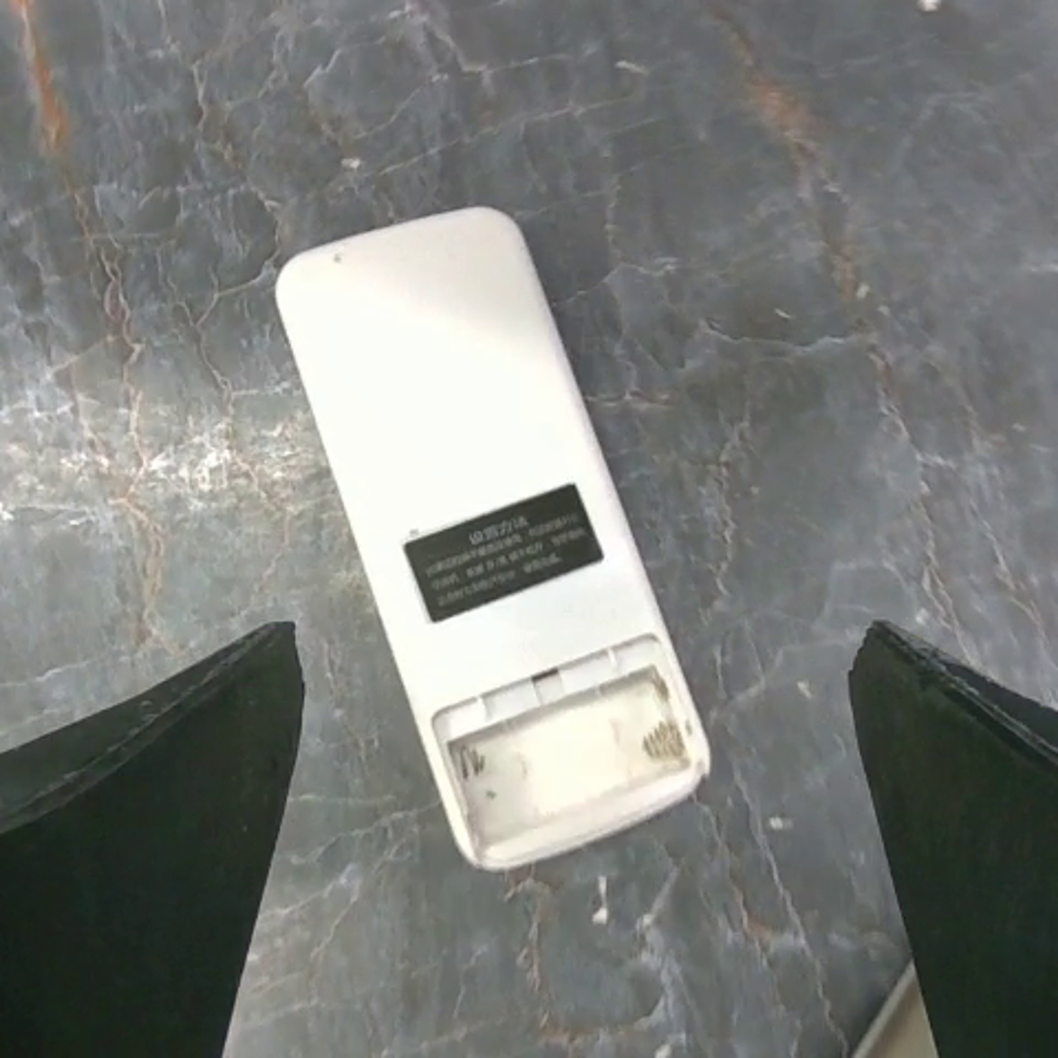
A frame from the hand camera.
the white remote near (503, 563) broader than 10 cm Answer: No
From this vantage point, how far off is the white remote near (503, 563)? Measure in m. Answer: The white remote near (503, 563) sits about 0.191 m away.
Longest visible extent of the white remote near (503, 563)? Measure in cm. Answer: Somewhere around 13.2 cm.
